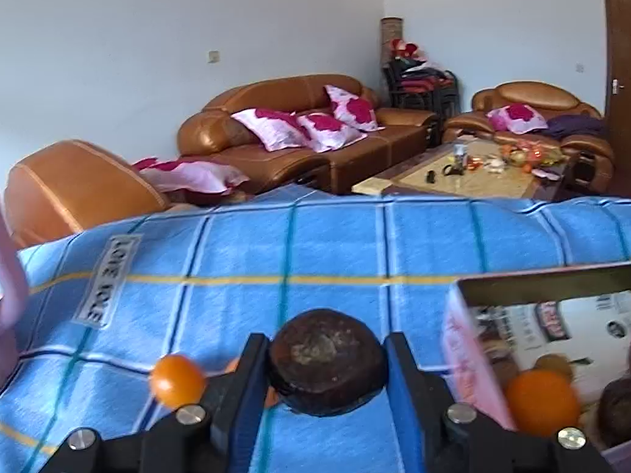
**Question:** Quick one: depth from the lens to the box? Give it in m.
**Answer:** 0.181

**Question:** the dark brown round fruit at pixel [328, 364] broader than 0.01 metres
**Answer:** Yes.

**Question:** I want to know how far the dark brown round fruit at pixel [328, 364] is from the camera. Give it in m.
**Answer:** 0.108

